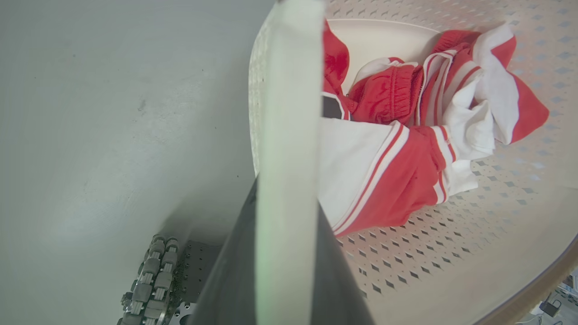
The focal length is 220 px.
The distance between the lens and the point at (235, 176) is 0.417 m.
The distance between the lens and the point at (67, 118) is 0.319 m.
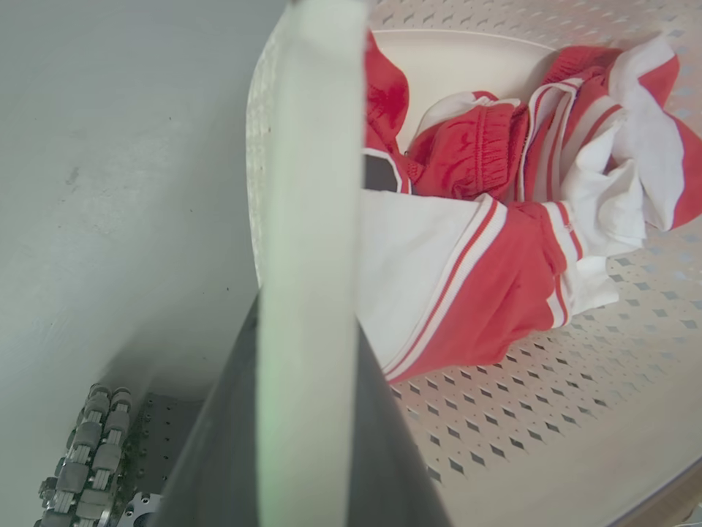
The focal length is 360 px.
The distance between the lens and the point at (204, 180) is 0.363 m.
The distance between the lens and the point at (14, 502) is 0.370 m.
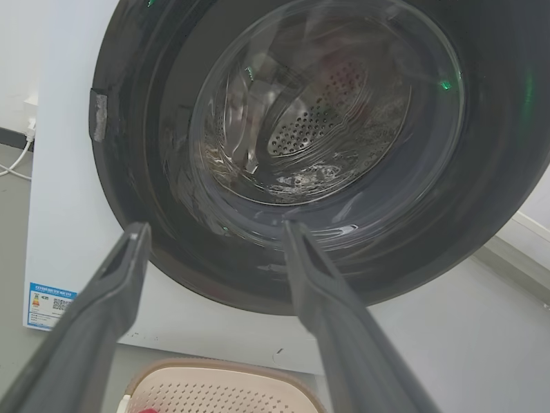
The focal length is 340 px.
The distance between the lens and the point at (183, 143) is 0.375 m.
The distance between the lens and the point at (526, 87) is 0.377 m.
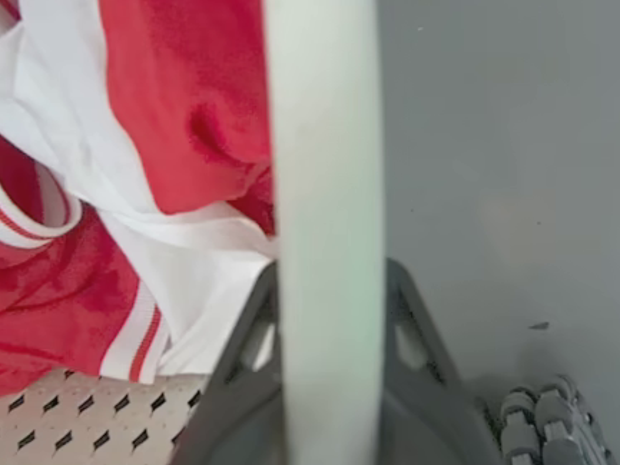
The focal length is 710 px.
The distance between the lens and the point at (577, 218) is 0.420 m.
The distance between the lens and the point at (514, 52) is 0.400 m.
